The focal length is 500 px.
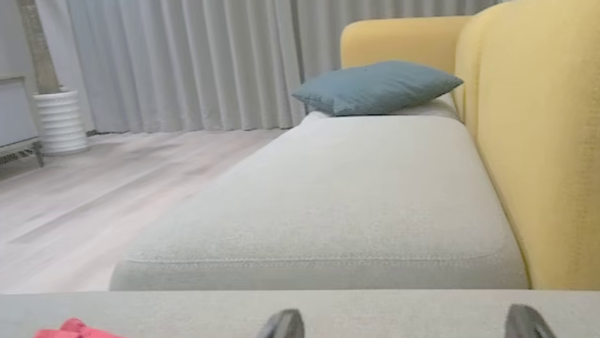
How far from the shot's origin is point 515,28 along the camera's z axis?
0.927m

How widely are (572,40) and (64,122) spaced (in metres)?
3.466

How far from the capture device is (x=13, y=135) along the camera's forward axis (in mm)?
3087

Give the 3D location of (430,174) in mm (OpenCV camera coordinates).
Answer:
(226, 5, 880)

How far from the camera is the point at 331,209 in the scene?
720 millimetres

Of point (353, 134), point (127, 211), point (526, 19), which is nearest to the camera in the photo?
point (526, 19)

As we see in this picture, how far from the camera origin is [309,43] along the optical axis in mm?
3866

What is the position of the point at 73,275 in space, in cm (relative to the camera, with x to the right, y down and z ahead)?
(-64.7, 31.2, 156.0)

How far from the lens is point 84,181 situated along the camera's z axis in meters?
2.783

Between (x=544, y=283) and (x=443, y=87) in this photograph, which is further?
(x=443, y=87)

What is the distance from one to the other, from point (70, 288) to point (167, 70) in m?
2.867

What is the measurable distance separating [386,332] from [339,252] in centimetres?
27.7

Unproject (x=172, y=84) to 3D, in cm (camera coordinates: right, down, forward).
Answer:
(-90.1, -58.7, 414.7)

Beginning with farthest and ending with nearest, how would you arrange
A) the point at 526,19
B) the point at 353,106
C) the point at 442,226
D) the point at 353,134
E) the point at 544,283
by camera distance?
1. the point at 353,106
2. the point at 353,134
3. the point at 526,19
4. the point at 442,226
5. the point at 544,283

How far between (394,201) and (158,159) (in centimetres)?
262.9

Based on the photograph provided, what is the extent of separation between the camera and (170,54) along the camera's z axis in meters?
4.098

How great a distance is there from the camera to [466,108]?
5.671 feet

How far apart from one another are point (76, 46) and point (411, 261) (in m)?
4.130

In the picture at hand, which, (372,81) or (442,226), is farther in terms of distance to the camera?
(372,81)

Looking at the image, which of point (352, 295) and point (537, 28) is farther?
point (537, 28)

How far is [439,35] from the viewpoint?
2743 mm

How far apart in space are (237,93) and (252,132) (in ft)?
1.104

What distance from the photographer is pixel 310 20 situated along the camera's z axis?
12.559 ft
